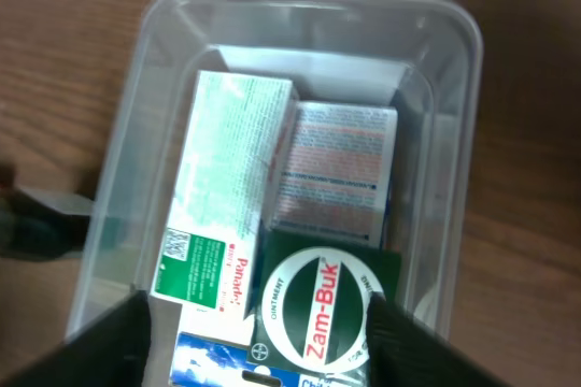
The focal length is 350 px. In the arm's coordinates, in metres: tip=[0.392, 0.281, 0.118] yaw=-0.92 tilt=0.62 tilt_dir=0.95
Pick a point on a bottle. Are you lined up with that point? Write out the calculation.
Bottle: pixel (9, 221)
Where the gripper would land if it went straight down: (288, 291)
Gap right in the image ≈ -0.127 m
Gap up in the image ≈ 0.031 m
Image right, in the arm's axes = (cos(yaw), sin(yaw)) = (cos(-0.92), sin(-0.92)) = (0.606, -0.796)
Image up, in the arm's axes = (-sin(yaw), cos(yaw)) = (0.796, 0.606)
Move = gap right * image right + gap up * image up = -0.127 * (0.606, -0.796) + 0.031 * (0.796, 0.606) = (-0.052, 0.120) m
Target = tip + move = (0.392, 0.281) + (-0.052, 0.120) = (0.340, 0.401) m
Length of the move = sqrt((-0.052)^2 + 0.120^2) = 0.131 m
Lined up (within 0.02 m)? 0.131 >= 0.02, so no
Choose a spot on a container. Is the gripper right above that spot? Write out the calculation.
Container: pixel (377, 53)
Where the gripper would land if it went straight down: (288, 291)
Gap right in the image ≈ 0.043 m
Gap up in the image ≈ 0.102 m
Image right, in the arm's axes = (cos(yaw), sin(yaw)) = (cos(-0.92), sin(-0.92)) = (0.606, -0.796)
Image up, in the arm's axes = (-sin(yaw), cos(yaw)) = (0.796, 0.606)
Move = gap right * image right + gap up * image up = 0.043 * (0.606, -0.796) + 0.102 * (0.796, 0.606) = (0.107, 0.028) m
Target = tip + move = (0.392, 0.281) + (0.107, 0.028) = (0.499, 0.309) m
Length of the move = sqrt(0.107^2 + 0.028^2) = 0.111 m
Lined up (within 0.02 m)? 0.111 >= 0.02, so no
